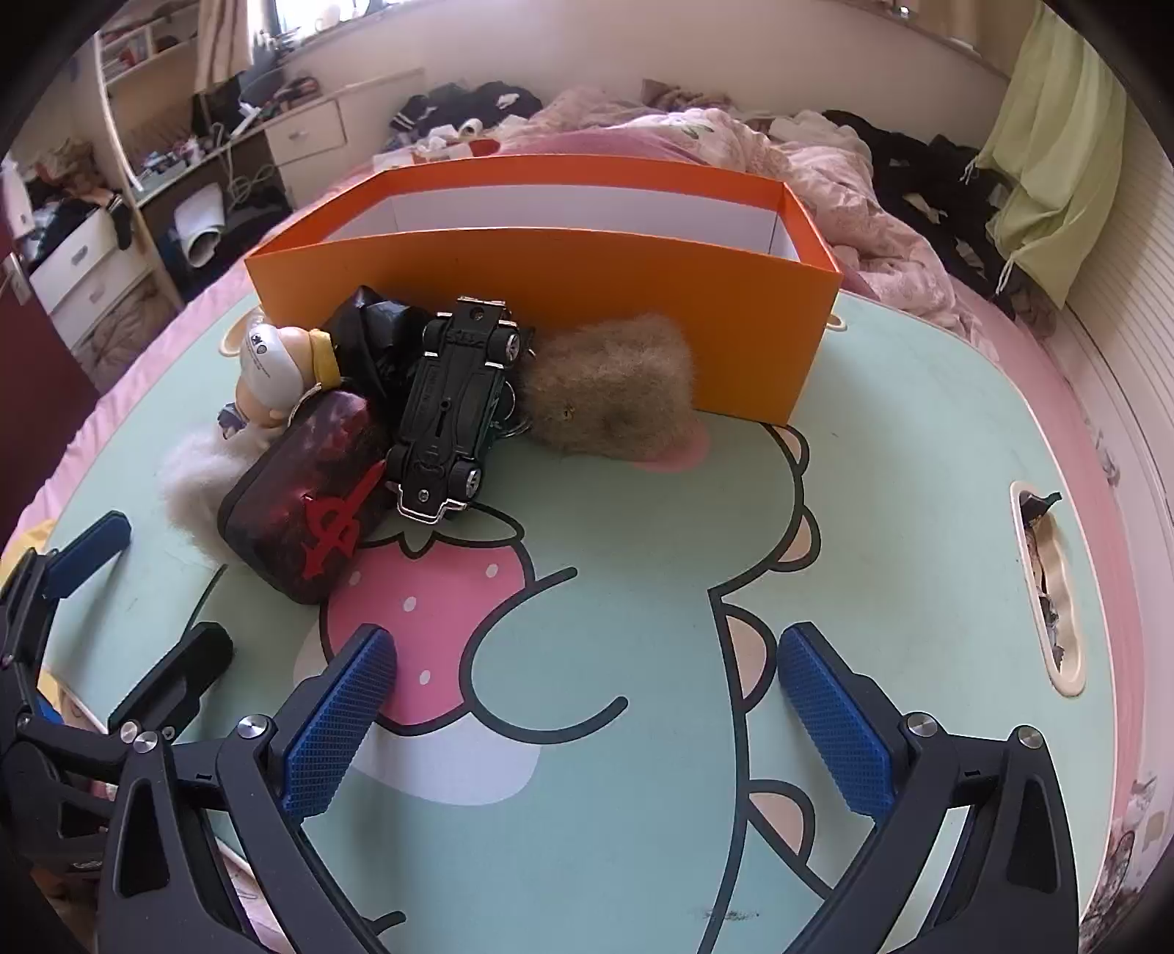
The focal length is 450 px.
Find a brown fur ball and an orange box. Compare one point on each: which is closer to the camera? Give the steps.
Brown fur ball: at (609, 389), depth ≈ 14.4 cm
Orange box: at (577, 240), depth ≈ 12.3 cm
Depths: 12.3 < 14.4
Closer: orange box
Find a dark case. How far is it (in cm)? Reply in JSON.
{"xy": [295, 518], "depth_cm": 11.0}
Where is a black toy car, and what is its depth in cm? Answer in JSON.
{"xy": [475, 346], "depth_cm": 13.4}
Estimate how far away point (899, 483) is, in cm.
15.2
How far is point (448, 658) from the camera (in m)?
0.124
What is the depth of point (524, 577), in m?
0.139
